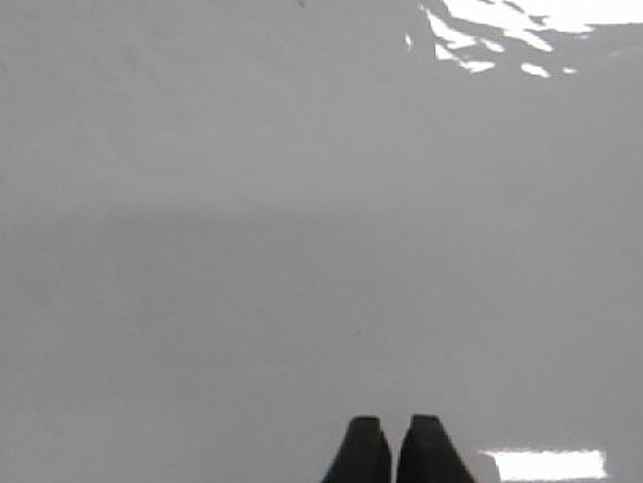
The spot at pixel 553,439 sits 5.5 inches from the camera.
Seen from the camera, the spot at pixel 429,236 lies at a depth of 5.8 inches.
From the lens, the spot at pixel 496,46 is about 5.9 inches away.
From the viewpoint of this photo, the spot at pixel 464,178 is 5.8 inches away.
